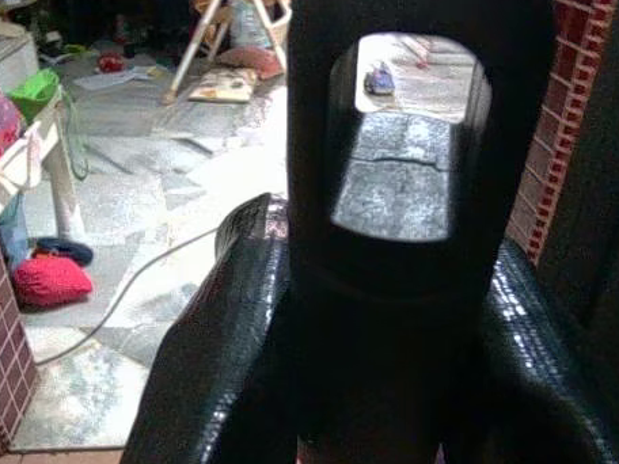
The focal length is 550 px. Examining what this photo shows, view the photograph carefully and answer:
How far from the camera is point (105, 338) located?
1211 mm

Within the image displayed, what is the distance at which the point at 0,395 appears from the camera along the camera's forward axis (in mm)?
953

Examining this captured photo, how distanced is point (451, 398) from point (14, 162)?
46.31 inches

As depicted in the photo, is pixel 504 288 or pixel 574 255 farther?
pixel 574 255

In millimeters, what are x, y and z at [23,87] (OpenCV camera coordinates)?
(-638, -322, 1202)

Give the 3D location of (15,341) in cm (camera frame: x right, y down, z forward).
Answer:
(-53.3, 19.6, 101.3)

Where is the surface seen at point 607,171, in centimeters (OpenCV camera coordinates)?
(41.8, -8.5, 77.0)

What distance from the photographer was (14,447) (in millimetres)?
996

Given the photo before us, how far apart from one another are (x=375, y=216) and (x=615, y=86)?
2.540ft

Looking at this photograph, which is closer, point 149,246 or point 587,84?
point 587,84

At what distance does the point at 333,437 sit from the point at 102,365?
1184 mm

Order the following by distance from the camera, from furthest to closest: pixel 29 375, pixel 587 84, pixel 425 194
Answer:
pixel 29 375 → pixel 587 84 → pixel 425 194

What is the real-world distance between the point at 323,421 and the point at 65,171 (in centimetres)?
143.9

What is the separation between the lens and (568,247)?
2.792ft

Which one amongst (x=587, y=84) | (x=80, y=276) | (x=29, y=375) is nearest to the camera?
(x=587, y=84)

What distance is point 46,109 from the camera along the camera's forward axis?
3.910 feet

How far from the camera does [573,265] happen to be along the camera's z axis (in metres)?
0.866

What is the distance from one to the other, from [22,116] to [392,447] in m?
1.273

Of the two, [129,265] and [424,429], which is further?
[129,265]

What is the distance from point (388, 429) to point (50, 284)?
1.332 m

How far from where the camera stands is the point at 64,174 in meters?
1.363

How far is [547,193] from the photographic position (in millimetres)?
813

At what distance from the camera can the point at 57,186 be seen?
53.98 inches
